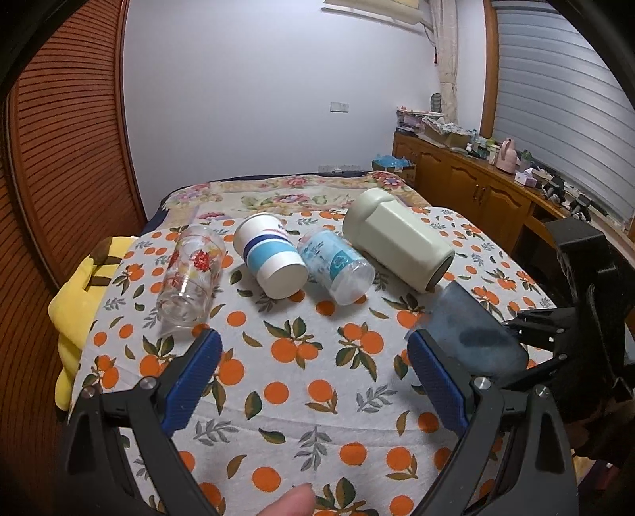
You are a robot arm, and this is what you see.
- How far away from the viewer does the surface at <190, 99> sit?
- Maybe 1490 mm.
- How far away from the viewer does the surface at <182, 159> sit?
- Maybe 1795 mm.
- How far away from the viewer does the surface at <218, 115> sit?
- Maybe 1659 mm.
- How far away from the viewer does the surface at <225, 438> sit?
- Maybe 145 mm.
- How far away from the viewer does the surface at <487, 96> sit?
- Maybe 1260 mm.
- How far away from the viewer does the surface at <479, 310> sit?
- Maybe 157 mm.
